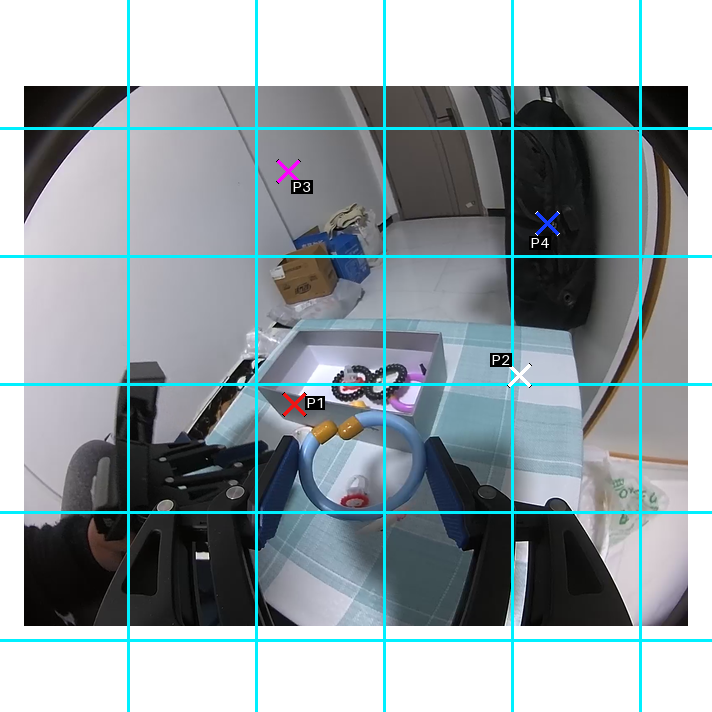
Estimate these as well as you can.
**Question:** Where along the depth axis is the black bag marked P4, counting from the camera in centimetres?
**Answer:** 25.1 cm.

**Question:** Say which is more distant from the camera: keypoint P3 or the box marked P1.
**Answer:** Keypoint P3.

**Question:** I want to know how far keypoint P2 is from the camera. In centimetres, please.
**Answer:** 23.7 cm.

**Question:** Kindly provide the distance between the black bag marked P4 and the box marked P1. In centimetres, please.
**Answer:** 42.1 cm.

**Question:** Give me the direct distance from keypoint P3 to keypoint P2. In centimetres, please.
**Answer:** 161.4 cm.

